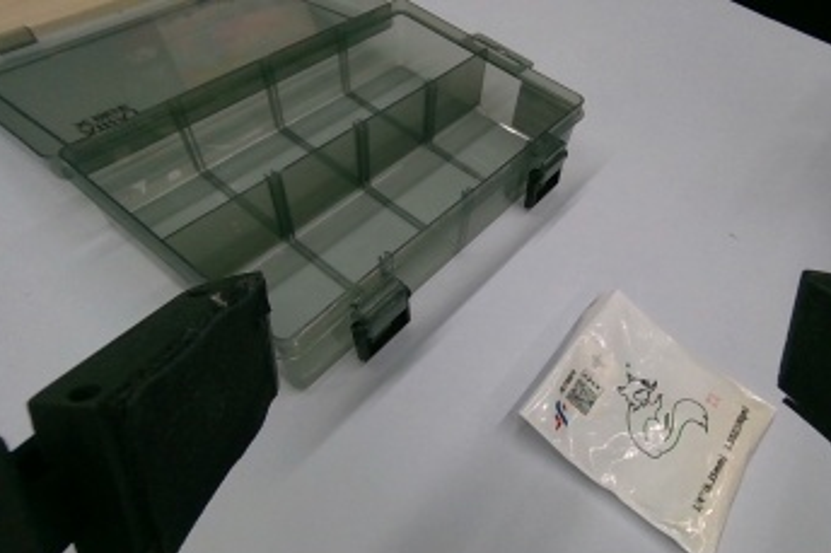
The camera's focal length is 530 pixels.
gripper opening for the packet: 0.085 m
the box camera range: 0.231 m
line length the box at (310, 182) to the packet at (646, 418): 0.176 m
